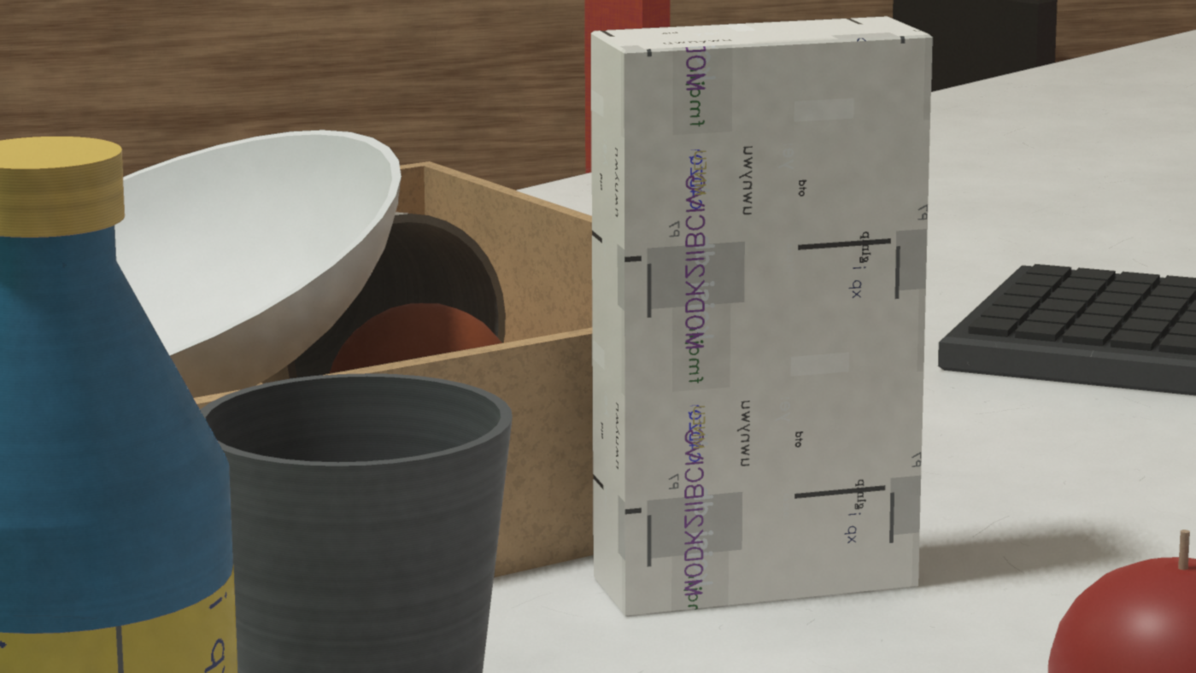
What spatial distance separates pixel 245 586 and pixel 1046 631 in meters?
0.269

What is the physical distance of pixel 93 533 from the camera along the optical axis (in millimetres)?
547

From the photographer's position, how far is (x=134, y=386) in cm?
55.7

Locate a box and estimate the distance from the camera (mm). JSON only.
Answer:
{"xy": [758, 310], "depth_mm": 895}

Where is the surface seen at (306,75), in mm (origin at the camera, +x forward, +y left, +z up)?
(3862, 381, 341)

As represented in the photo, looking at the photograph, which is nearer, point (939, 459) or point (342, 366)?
point (342, 366)

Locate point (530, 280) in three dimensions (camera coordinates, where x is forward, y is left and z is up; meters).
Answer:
(1.140, 0.026, 0.022)

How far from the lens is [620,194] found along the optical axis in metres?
0.878

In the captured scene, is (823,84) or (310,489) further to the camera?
(823,84)

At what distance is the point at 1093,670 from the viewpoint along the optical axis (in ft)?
2.475

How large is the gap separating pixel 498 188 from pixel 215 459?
23.17 inches

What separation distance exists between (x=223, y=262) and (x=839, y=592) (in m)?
0.260

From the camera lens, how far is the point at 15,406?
549mm

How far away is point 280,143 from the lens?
1042 mm

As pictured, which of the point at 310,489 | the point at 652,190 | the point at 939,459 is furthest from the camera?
the point at 939,459

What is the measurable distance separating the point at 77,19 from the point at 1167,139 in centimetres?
239.5

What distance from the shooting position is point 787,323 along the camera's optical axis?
89.9 centimetres

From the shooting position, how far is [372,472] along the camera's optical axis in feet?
2.392
